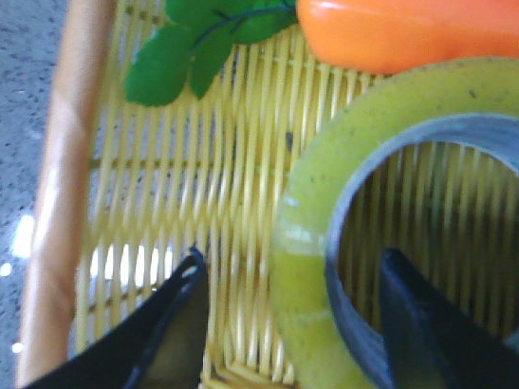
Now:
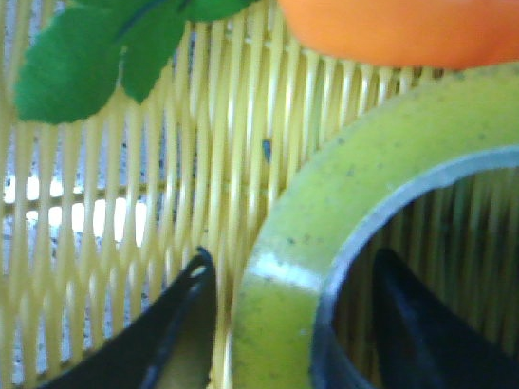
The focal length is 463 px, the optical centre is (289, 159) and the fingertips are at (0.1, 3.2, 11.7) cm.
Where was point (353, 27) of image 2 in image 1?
[354, 43]
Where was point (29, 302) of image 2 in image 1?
[120, 236]
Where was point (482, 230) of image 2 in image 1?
[455, 206]
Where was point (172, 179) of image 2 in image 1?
[218, 160]
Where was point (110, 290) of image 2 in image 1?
[172, 240]
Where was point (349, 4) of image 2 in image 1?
[351, 25]
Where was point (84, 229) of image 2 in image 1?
[159, 187]
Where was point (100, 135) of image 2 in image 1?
[172, 120]
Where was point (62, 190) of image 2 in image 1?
[147, 156]
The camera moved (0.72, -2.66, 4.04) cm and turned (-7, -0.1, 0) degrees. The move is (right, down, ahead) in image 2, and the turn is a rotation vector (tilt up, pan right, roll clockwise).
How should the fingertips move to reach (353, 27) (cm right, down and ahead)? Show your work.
In image 1: (354, 43)
Lens distortion: small
Without the rotation = (354, 43) rotated by (7, 0.1, 0) degrees = (357, -19)
Shift in y = -19 - 27 = -46 px
Pixels from centre = -19 - 159 = -178 px
Depth = (focal length × move down - pixels from centre × move ahead) / shift = (463 × (-2.66) - (-178) × 4.04) / (-46) = (-1231.58 - (-719.12)) / (-46) = -512.46 / (-46) = 11.1 cm
Right of the camera = (x - centre x) × depth / focal length = (353 - 289) × 11.1 / 463 = 1.5 cm
Down from the camera = (y - centre y) × depth / focal length = (27 - 159) × 11.1 / 463 = -3.2 cm
From the fingertips = (right, down, depth) - fingertips = (1.5, -3.2, 11.1) - (0.1, 3.2, 11.7) = (1.4, -6.4, -0.6) cm
Between the fingers? no
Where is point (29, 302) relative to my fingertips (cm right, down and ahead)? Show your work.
In image 1: (120, 236)
Lens distortion: small
Without the rotation = (120, 236) rotated by (7, 0.1, 0) degrees = (123, 179)
Shift in y = 179 - 302 = -123 px
Pixels from centre = 179 - 159 = 20 px
Depth = (focal length × move down - pixels from centre × move ahead) / shift = (463 × (-2.66) - 20 × 4.04) / (-123) = (-1231.58 - 80.8) / (-123) = -1312.38 / (-123) = 10.7 cm
Right of the camera = (x - centre x) × depth / focal length = (29 - 289) × 10.7 / 463 = -6.0 cm
Down from the camera = (y - centre y) × depth / focal length = (302 - 159) × 10.7 / 463 = 3.3 cm
From the fingertips = (right, down, depth) - fingertips = (-6.0, 3.3, 10.7) - (0.1, 3.2, 11.7) = (-6.1, 0.1, -1.0) cm
Between the fingers? no
